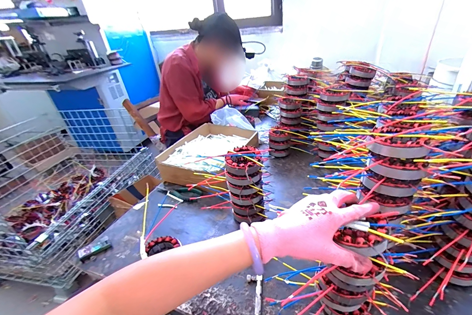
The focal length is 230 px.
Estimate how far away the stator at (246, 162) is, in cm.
52.6
